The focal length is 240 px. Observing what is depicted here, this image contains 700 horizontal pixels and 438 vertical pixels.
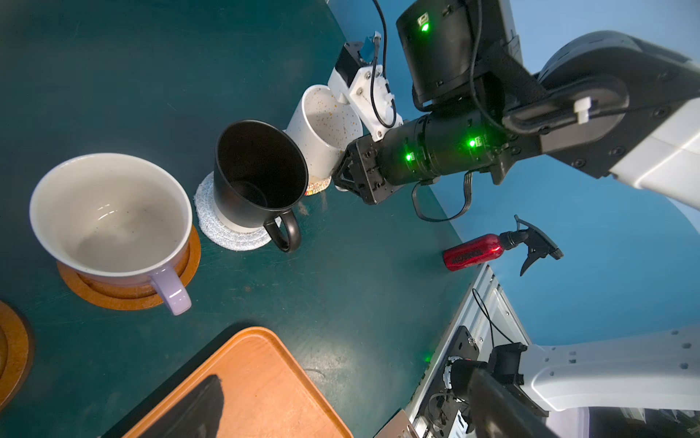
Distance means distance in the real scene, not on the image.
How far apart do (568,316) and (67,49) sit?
92.8 cm

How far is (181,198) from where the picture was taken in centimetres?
20.0

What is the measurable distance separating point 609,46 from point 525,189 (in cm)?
41.7

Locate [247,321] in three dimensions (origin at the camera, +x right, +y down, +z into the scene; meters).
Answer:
(-0.115, 0.088, 0.286)

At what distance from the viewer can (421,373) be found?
418mm

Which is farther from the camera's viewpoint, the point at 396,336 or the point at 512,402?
the point at 396,336

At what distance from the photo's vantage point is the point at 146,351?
0.761ft

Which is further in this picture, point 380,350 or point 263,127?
point 380,350

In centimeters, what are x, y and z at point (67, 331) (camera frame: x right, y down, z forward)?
(-23.6, 7.1, 20.7)

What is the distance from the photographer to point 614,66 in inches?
5.32

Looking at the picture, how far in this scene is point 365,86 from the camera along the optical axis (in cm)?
24.7

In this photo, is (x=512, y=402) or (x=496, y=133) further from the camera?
(x=496, y=133)

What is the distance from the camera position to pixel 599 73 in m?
0.138

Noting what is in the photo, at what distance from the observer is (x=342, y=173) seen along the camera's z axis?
324mm

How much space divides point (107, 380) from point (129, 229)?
126 mm

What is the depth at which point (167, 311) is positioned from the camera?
248 mm

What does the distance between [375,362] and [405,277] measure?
0.496 ft

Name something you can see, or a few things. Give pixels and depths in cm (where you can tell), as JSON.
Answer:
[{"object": "speckled cup", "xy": [322, 129]}, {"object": "grey-white coaster", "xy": [227, 234], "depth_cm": 29.3}, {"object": "black cup", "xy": [261, 174], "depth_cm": 29.5}, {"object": "lavender cup", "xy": [109, 216], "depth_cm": 22.2}, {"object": "brown wooden coaster", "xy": [95, 292], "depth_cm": 21.5}, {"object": "orange-tan woven coaster", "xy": [318, 186], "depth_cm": 38.3}]
